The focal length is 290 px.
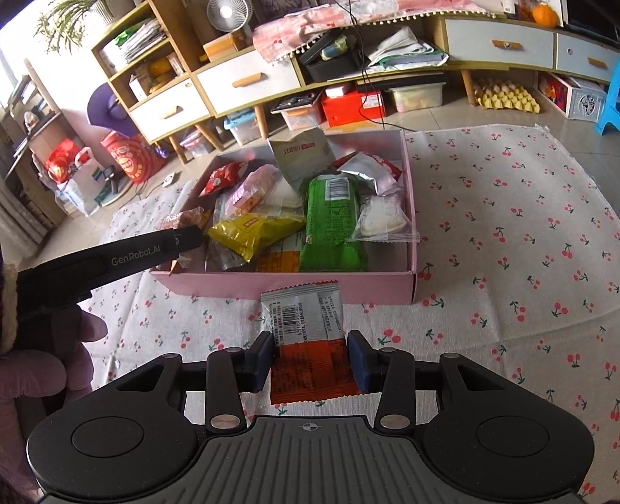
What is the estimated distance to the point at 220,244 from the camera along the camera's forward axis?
271 millimetres

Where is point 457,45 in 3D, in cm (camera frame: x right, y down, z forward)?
(49.5, -75.2, 67.3)

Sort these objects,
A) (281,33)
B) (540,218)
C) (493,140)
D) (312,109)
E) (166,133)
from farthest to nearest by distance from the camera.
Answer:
1. (166,133)
2. (312,109)
3. (281,33)
4. (493,140)
5. (540,218)

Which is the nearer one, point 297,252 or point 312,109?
point 297,252

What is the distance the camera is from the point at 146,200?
0.466 metres

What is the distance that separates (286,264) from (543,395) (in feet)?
0.790

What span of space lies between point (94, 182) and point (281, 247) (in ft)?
5.781

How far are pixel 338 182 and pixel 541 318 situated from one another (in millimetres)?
214

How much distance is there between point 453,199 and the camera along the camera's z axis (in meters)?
0.265

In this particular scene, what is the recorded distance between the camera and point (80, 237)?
53.48 inches

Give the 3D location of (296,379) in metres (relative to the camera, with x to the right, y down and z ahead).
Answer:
(-0.006, 0.048, 0.117)

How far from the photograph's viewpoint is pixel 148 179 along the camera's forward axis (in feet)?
4.358

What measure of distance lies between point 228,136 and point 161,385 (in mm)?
1347

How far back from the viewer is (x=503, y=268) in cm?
21.0

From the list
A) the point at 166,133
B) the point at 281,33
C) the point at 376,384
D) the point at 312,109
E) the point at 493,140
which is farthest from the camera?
the point at 166,133

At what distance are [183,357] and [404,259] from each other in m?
0.225

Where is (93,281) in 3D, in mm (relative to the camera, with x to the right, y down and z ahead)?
(-97, 6, 102)

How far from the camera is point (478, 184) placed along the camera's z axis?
26.8 centimetres

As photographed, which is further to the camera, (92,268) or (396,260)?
(396,260)

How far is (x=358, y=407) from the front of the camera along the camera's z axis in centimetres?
18.7

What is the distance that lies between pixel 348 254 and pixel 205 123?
3.845 ft

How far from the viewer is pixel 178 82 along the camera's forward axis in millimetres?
878
